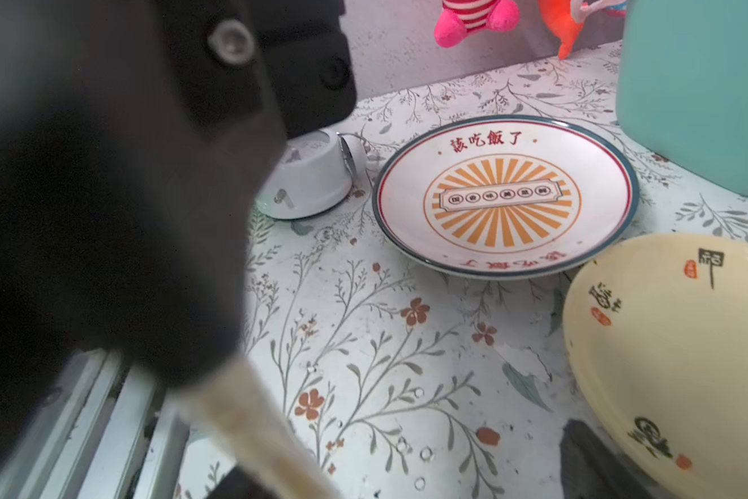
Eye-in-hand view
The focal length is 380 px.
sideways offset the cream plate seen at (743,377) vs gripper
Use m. 0.153 m right
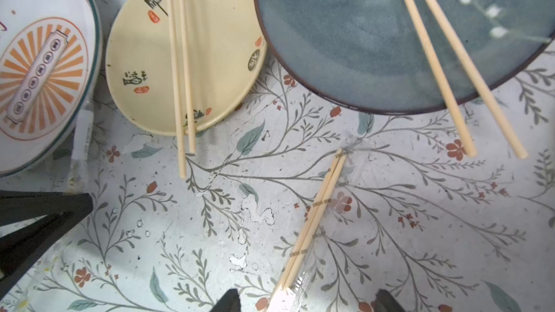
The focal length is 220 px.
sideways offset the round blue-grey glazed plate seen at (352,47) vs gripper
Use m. 0.033 m right
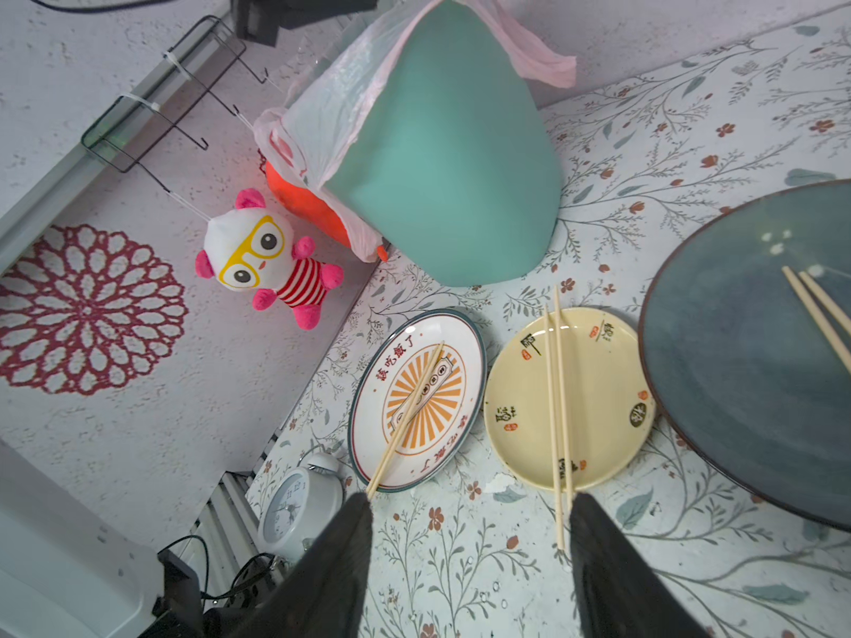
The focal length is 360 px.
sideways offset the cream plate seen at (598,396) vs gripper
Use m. 0.106 m right
